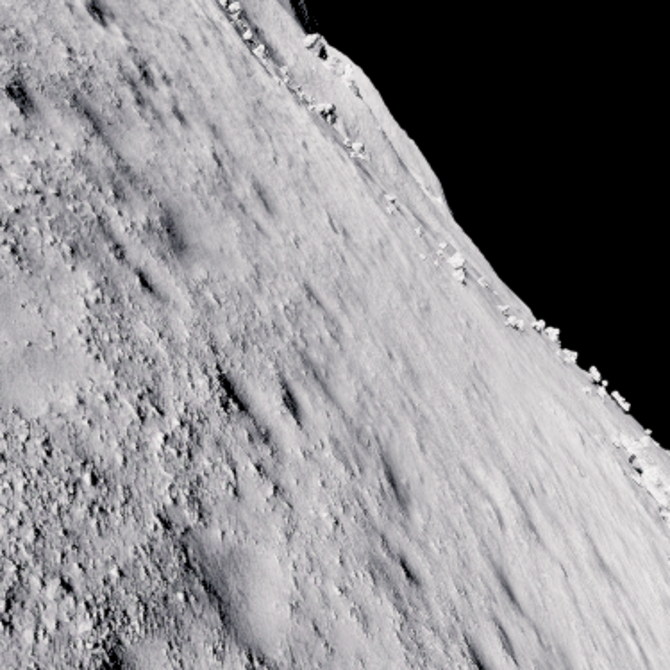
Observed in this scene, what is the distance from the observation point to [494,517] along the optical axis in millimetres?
9635

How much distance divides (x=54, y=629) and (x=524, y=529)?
937 centimetres

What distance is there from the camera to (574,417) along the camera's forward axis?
1923cm

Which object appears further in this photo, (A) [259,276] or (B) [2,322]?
(A) [259,276]

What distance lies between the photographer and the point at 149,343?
4943 mm

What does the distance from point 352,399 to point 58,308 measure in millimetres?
4596

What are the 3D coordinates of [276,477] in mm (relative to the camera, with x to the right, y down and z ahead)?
(-560, 1352, 5194)

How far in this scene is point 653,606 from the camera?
1315 centimetres

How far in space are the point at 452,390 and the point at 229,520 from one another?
28.9ft

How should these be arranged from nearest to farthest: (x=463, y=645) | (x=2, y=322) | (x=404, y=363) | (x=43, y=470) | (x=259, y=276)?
(x=43, y=470)
(x=2, y=322)
(x=463, y=645)
(x=259, y=276)
(x=404, y=363)

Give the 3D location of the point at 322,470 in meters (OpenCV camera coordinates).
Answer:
(-0.14, 1.48, 6.02)

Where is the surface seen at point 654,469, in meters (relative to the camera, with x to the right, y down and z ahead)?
(10.50, 4.57, 19.55)

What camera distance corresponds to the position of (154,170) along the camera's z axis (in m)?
7.55

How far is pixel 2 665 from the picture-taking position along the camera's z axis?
7.38ft

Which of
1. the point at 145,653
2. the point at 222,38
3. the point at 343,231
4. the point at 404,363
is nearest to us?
the point at 145,653

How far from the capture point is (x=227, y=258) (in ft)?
25.1

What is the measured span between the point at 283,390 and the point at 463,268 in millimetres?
17559

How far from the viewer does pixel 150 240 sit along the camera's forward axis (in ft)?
20.5

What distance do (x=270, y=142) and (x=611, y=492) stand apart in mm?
13206

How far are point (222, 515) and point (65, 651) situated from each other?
178 centimetres

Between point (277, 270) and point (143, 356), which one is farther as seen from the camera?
point (277, 270)

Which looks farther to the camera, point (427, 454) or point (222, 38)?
point (222, 38)

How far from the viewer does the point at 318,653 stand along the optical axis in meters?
4.09
